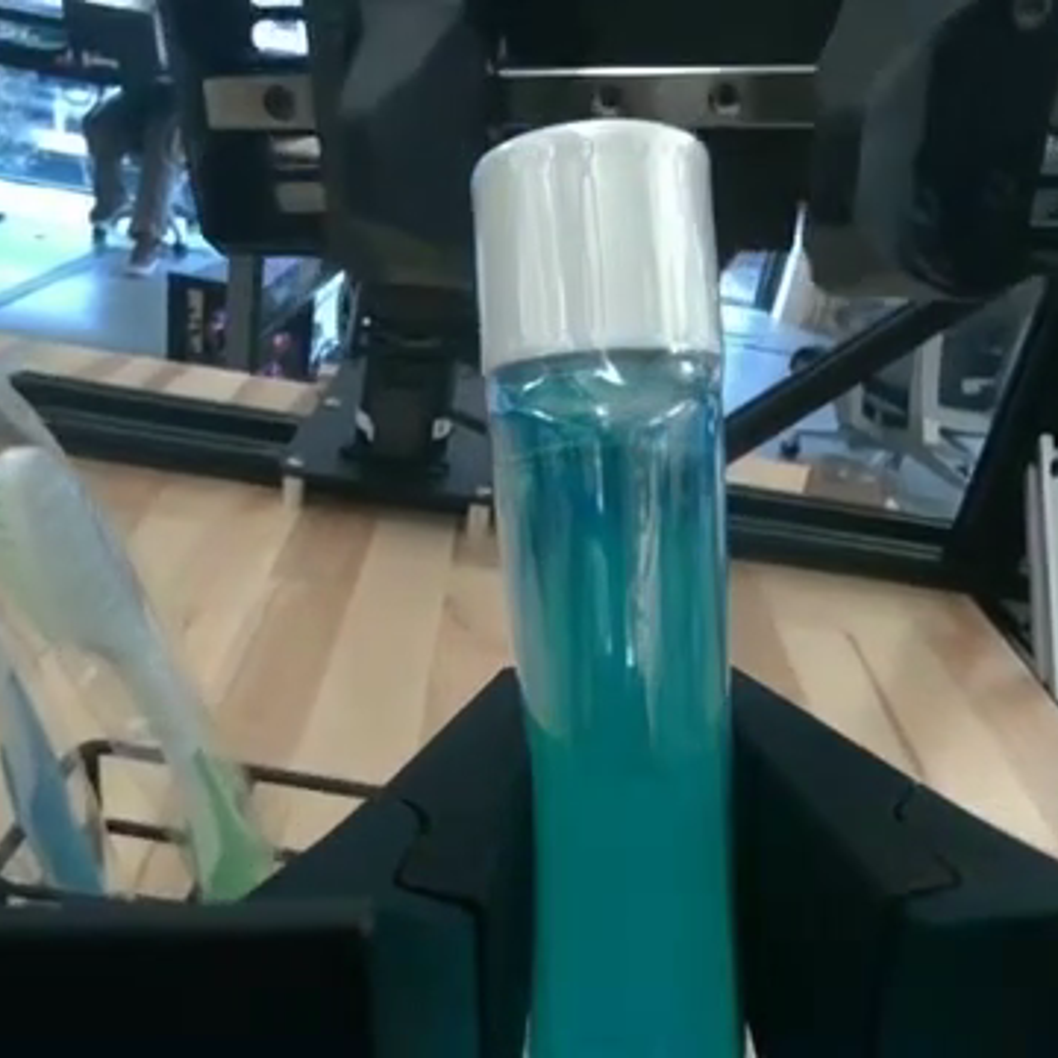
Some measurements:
Operator: Tell me how wide the white cap near 595,216 is. (Unit: cm)
Robot: ~2.2cm.
Operator: What's the distance to the white cap near 595,216 from the camera position in cm?
Robot: ~8.3cm.
